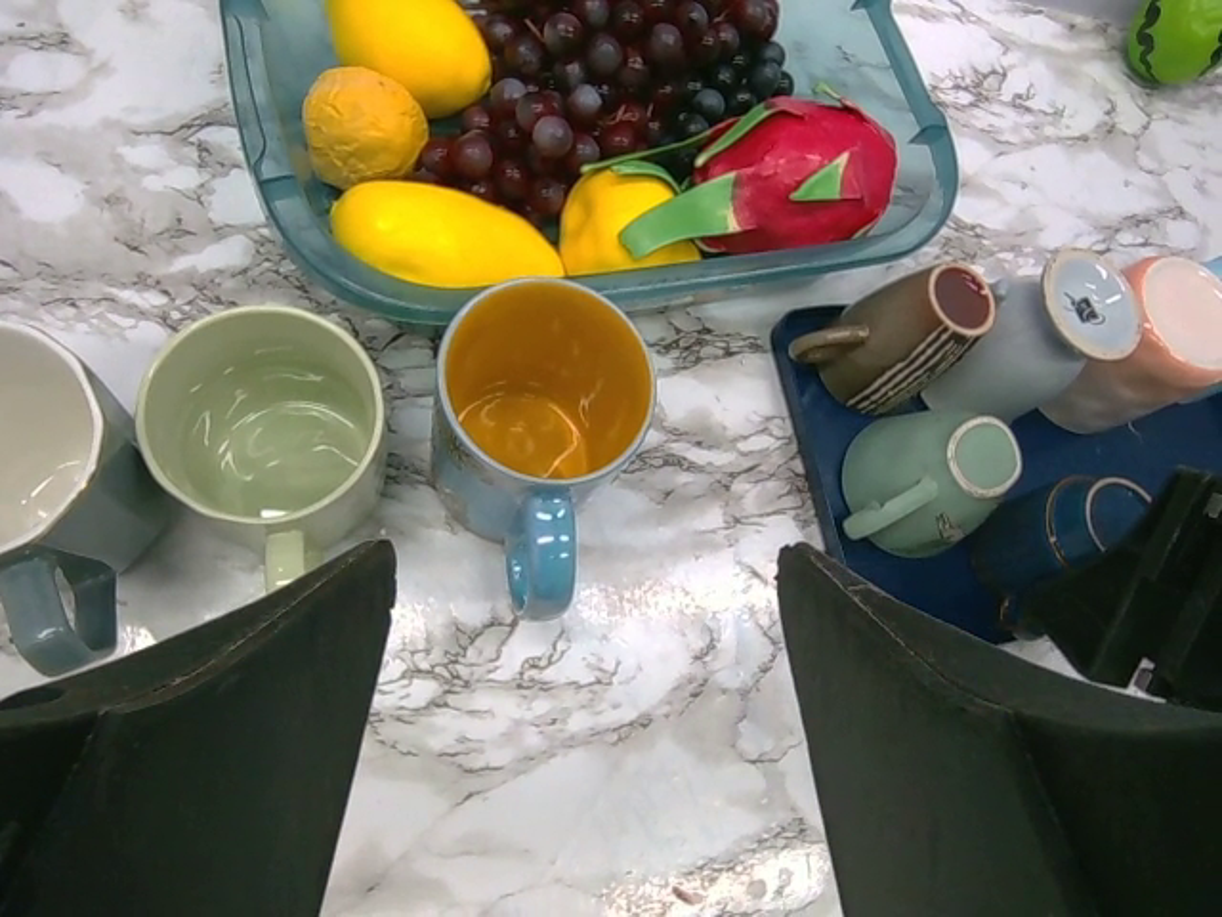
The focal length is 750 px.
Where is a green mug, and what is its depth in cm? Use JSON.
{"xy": [927, 476], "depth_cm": 38.4}
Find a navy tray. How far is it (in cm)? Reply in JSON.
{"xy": [1142, 449], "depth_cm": 50.1}
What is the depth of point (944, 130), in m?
0.421
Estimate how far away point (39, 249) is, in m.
0.361
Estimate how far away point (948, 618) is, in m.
0.424
